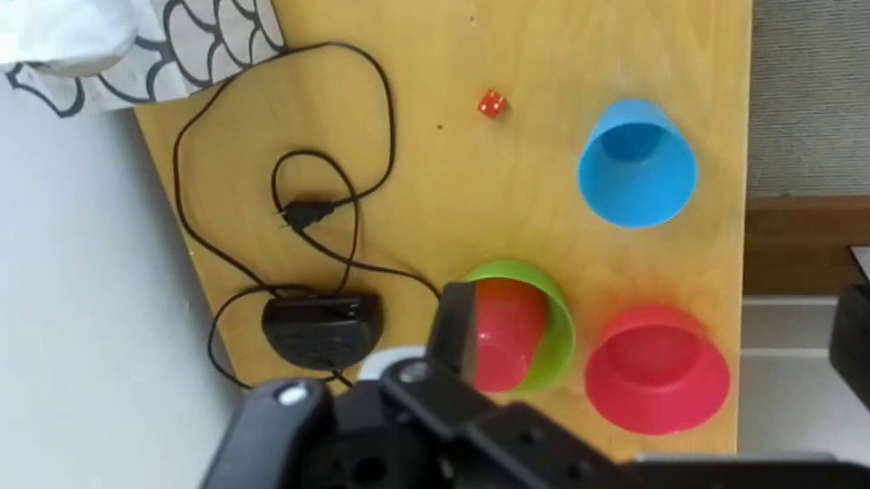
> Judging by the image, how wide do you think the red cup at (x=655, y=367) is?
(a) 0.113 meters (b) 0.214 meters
a
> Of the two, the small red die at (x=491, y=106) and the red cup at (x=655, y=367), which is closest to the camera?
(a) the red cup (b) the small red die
b
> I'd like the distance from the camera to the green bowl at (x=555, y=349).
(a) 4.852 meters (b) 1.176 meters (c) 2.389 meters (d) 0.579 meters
d
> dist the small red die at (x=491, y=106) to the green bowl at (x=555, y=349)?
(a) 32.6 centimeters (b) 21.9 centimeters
b
